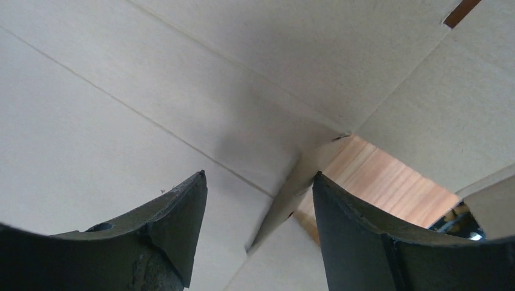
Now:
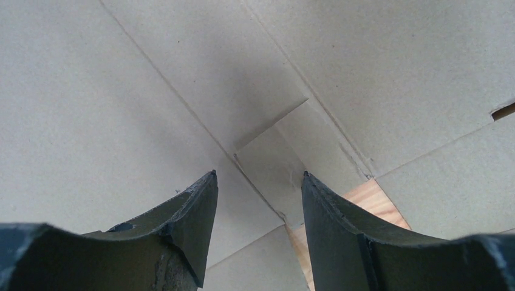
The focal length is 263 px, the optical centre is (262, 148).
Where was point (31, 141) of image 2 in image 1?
[22, 176]
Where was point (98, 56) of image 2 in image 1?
[26, 95]
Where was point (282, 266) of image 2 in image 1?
[224, 226]
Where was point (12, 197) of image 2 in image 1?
[32, 222]
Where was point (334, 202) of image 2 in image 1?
on the gripper
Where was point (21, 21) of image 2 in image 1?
out of view
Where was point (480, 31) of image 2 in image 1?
out of view
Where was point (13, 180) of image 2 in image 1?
[27, 209]
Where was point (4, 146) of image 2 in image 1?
[11, 185]
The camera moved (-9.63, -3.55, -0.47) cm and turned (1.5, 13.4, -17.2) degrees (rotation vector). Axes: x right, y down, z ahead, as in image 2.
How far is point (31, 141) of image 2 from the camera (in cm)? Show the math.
Match in image 1: (22, 176)
Lens distortion: small
Without the rotation = (22, 176) rotated by (-1.5, -13.4, 17.2) degrees = (-121, 87)
Parallax in x = -121 - 31 = -152 px
Pixels from centre = -121 - 262 = -383 px
Depth = (focal length * move right - pixels from centre * move ahead) / parallax = (263 * (-9.63) - (-383) * (-0.47)) / (-152) = (-2532.69 - 180.01) / (-152) = -2712.7 / (-152) = 17.8 cm
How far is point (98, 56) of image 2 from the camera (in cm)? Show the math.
Match in image 1: (26, 95)
Lens distortion: small
Without the rotation = (26, 95) rotated by (-1.5, -13.4, 17.2) degrees = (-76, -9)
Parallax in x = -76 - 98 = -174 px
Pixels from centre = -76 - 262 = -338 px
Depth = (focal length * move right - pixels from centre * move ahead) / parallax = (263 * (-9.63) - (-338) * (-0.47)) / (-174) = (-2532.69 - 158.86) / (-174) = -2691.55 / (-174) = 15.5 cm
